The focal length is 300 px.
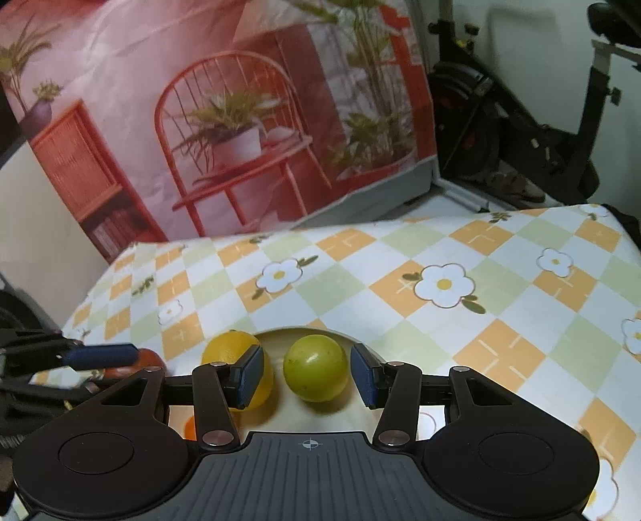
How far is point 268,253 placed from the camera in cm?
38.6

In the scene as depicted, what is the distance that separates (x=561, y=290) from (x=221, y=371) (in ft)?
0.902

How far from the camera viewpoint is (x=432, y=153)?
1033mm

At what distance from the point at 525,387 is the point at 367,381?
145 millimetres

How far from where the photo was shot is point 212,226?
0.879m

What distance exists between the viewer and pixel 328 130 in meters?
0.853

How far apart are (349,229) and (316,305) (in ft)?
0.421

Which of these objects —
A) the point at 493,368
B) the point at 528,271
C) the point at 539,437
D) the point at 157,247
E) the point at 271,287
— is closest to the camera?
the point at 539,437

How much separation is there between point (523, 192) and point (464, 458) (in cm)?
131.9

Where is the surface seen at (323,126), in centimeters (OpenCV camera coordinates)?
(5.3, -47.6, 84.0)

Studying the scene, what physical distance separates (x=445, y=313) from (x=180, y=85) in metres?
0.801

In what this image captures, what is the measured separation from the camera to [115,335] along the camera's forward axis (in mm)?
368

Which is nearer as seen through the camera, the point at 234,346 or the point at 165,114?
the point at 234,346

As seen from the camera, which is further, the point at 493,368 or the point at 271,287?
the point at 271,287

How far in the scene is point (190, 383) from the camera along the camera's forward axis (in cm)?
9.1

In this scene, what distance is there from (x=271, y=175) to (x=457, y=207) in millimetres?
758

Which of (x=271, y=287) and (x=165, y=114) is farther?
(x=165, y=114)

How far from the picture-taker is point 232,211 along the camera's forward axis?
0.877 metres

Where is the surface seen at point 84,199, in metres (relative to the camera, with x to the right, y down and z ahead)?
(-0.628, -0.228, 0.649)

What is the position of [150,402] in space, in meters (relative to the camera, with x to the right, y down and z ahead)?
(-0.040, 0.031, 0.065)

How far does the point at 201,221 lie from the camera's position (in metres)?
0.856

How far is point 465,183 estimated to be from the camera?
1087mm

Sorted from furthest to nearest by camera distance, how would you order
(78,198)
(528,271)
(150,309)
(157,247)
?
(78,198) → (157,247) → (150,309) → (528,271)
